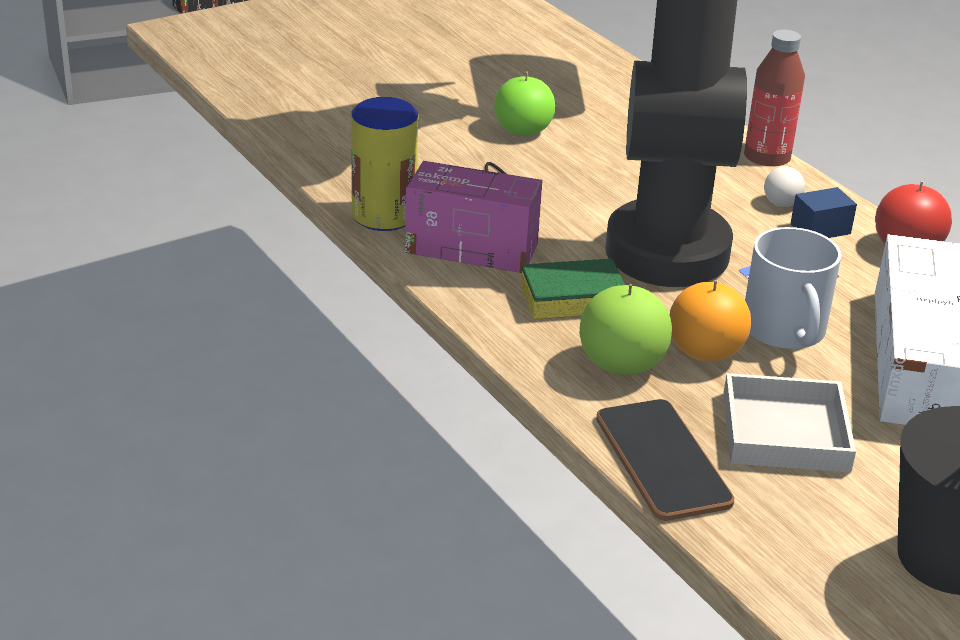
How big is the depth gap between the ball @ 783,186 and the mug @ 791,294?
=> 22 centimeters
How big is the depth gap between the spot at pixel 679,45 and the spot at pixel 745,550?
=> 21 centimeters
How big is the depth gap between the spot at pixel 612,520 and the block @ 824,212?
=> 57 centimeters
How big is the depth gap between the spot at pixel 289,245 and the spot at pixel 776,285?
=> 130 centimeters
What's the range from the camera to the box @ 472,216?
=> 151 centimeters
